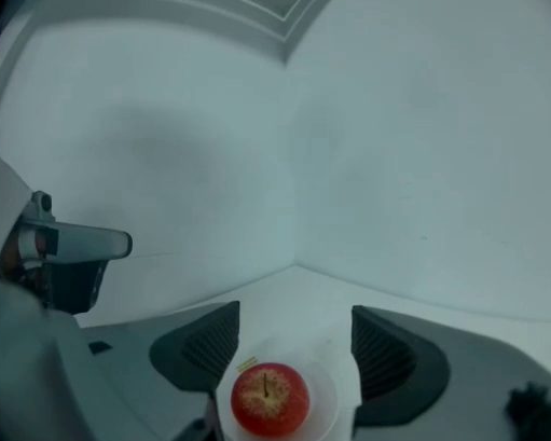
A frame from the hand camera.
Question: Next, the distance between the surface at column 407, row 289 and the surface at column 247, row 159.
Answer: Looks like 55.8 cm.

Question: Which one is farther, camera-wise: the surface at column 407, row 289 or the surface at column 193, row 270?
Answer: The surface at column 193, row 270 is the farther one.

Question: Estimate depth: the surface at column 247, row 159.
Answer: Its depth is about 48.2 cm.

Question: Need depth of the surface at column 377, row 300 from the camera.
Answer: About 31.3 cm.

